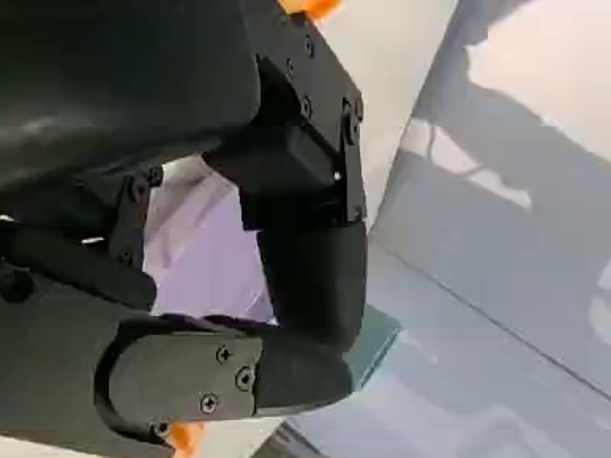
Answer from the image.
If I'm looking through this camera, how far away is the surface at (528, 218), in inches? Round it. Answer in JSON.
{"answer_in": 23}
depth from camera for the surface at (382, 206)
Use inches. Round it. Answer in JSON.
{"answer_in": 27}
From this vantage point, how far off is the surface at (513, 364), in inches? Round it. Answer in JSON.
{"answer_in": 25}
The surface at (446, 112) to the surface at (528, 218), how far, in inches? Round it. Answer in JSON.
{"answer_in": 5}
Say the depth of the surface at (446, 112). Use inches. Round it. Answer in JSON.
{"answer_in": 24}
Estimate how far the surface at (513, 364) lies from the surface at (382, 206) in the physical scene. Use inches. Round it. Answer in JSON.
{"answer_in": 8}
